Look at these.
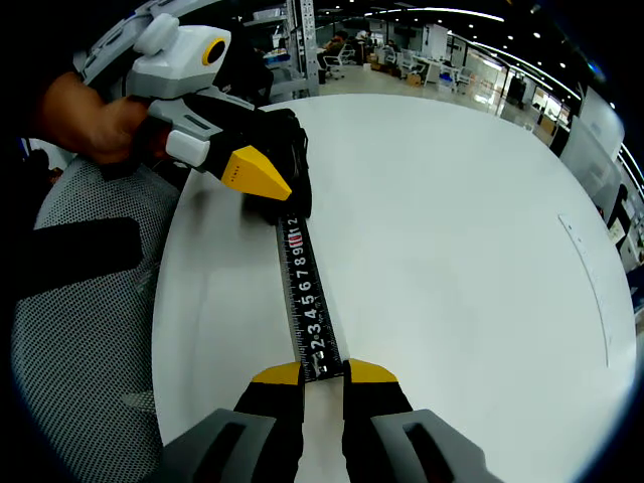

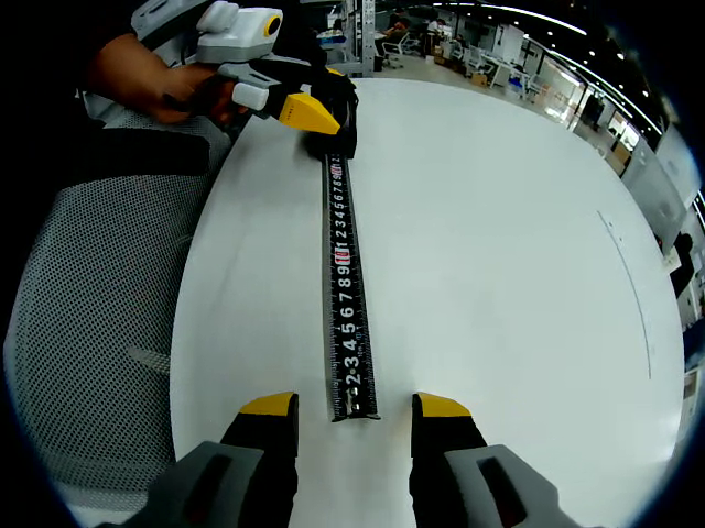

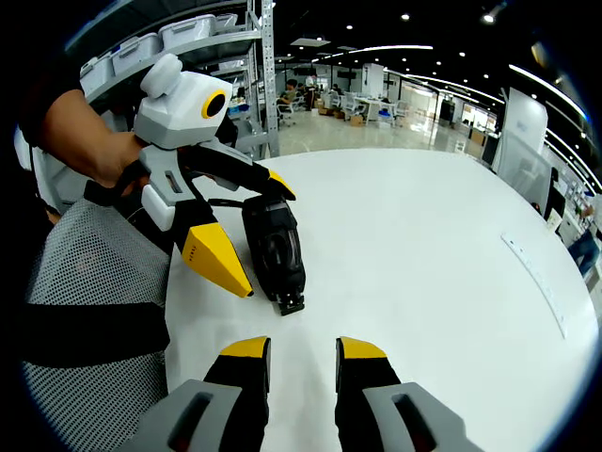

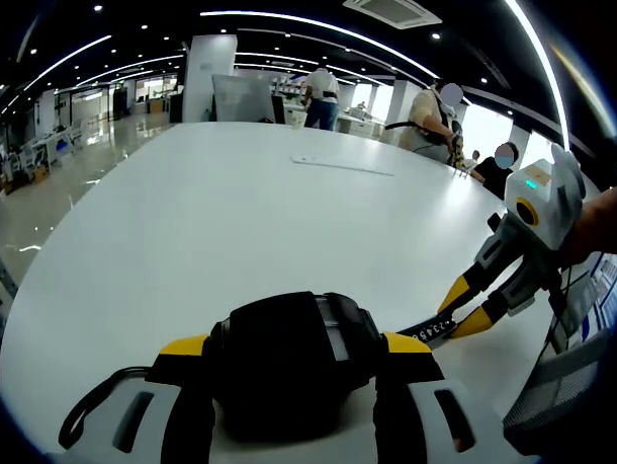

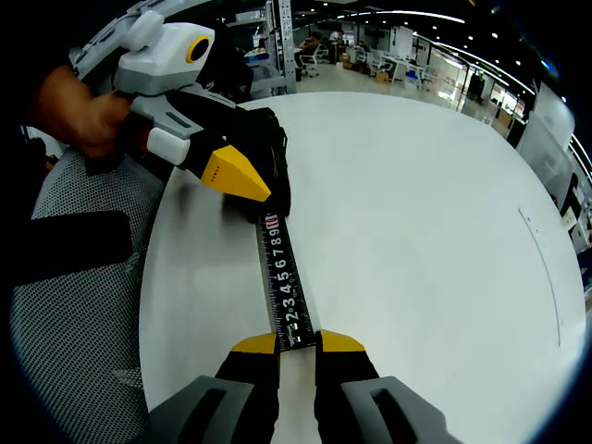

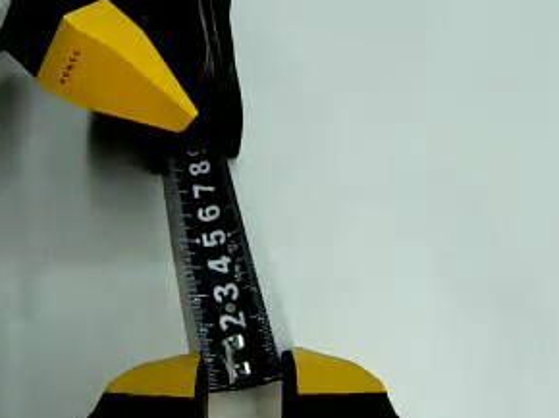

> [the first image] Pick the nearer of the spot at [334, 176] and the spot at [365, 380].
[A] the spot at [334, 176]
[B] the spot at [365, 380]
B
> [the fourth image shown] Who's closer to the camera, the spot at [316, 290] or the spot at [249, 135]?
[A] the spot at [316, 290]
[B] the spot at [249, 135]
A
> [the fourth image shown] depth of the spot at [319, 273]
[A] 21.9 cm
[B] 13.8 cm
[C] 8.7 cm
A
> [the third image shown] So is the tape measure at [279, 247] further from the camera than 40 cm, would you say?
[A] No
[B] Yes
A
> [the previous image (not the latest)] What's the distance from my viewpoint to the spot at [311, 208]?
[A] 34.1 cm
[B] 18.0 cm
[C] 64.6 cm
B
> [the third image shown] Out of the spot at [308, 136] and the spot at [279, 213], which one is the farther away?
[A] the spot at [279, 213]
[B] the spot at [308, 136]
B
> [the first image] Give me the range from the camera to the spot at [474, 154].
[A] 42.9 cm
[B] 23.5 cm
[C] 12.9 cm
B
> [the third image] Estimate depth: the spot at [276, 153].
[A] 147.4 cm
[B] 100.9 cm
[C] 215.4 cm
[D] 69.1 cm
B
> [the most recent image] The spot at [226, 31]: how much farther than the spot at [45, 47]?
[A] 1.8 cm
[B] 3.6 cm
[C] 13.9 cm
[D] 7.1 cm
B
